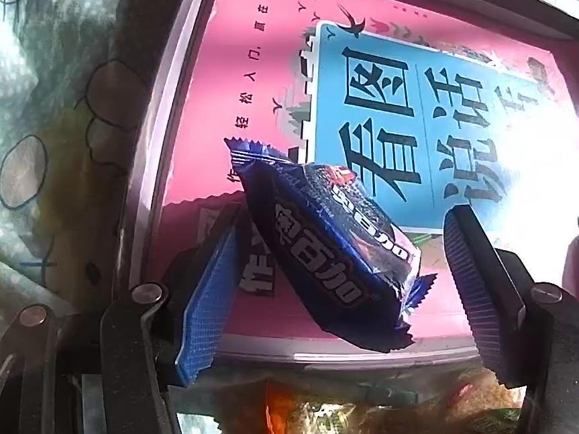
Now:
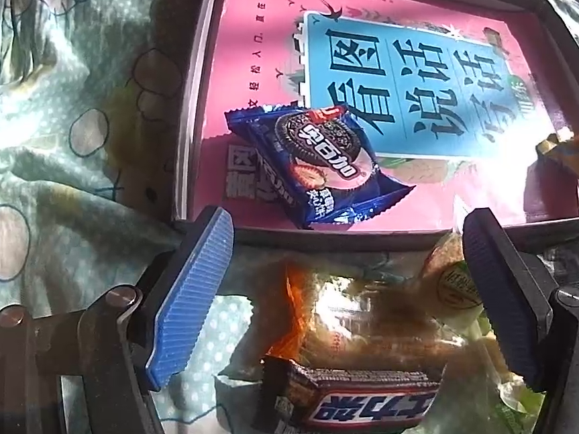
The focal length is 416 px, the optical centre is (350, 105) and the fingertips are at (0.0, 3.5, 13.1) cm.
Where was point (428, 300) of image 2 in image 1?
out of view
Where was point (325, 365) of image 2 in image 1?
out of view
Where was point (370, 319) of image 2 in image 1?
out of view
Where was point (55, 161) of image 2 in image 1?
out of view
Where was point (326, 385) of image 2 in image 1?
out of view
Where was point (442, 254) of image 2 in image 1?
[475, 397]
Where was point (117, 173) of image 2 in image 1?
[49, 240]
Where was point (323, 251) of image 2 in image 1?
[316, 372]
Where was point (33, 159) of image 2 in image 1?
out of view
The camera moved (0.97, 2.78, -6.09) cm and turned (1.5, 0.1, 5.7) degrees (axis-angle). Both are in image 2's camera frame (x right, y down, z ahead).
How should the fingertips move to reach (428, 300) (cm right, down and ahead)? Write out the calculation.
Same point in image 1: out of view, so can't triangulate
Depth by eye: about 15.8 cm
Right of the camera: about 3.2 cm
Down from the camera: about 8.1 cm
Offset = (right, down, depth) - fingertips = (3.2, 8.1, 15.8) - (0.0, 3.5, 13.1) = (3.2, 4.6, 2.7) cm
If I closed now, would that point be between the fingertips? no
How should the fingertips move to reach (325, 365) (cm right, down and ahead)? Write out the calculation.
Same point in image 1: out of view, so can't triangulate
Depth by eye: about 14.5 cm
Right of the camera: about -1.0 cm
Down from the camera: about 10.6 cm
Offset = (right, down, depth) - fingertips = (-1.0, 10.6, 14.5) - (0.0, 3.5, 13.1) = (-1.0, 7.1, 1.4) cm
If I closed now, would that point be between the fingertips? no
